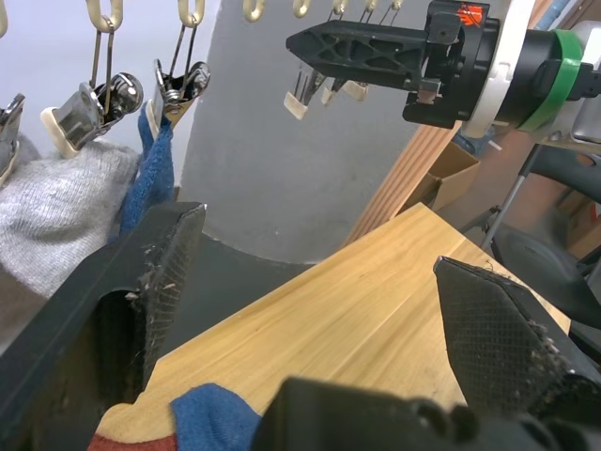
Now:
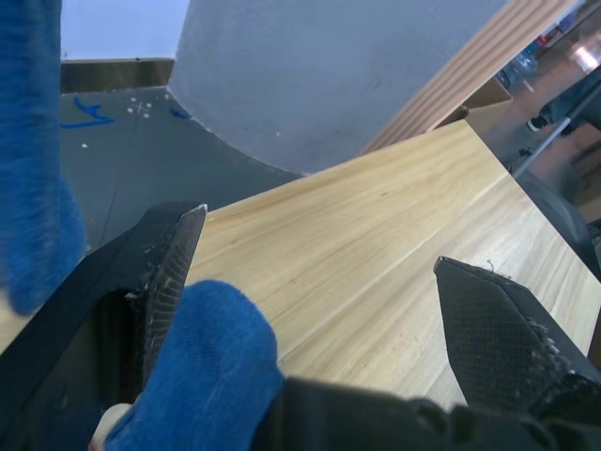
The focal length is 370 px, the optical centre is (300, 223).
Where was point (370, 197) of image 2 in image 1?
[351, 280]
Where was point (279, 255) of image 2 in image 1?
[289, 334]
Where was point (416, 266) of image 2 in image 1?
[395, 326]
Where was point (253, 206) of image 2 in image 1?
[265, 302]
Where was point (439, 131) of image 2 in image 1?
[400, 216]
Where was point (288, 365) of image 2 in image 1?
hidden
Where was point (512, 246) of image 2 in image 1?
hidden
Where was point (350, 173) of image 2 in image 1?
[334, 264]
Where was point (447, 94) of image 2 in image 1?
[398, 190]
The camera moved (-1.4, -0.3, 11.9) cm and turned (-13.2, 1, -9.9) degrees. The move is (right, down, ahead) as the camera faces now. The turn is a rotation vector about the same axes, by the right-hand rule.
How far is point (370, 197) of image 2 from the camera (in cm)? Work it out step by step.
Match in image 1: (351, 280)
Lens distortion: small
Corrected for the turn = (351, 280) rotated by (13.2, -1, 9.9) degrees = (341, 202)
Shift in x = 341 − 370 = -29 px
Pixels from centre = 341 − 300 = 41 px
Depth = (focal length × move right − pixels from centre × move ahead) ÷ shift = (370 × (-1.4) − 41 × 11.9) ÷ (-29) = (-518 − 487.9) ÷ (-29) = -1005.9 ÷ (-29) = 34.7 cm
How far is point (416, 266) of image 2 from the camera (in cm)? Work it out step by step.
Match in image 1: (395, 326)
Lens distortion: small
Corrected for the turn = (395, 326) rotated by (13.2, -1, 9.9) degrees = (373, 252)
Shift in x = 373 − 416 = -43 px
Pixels from centre = 373 − 300 = 73 px
Depth = (focal length × move right − pixels from centre × move ahead) ÷ shift = (370 × (-1.4) − 73 × 11.9) ÷ (-43) = (-518 − 868.7) ÷ (-43) = -1386.7 ÷ (-43) = 32.2 cm
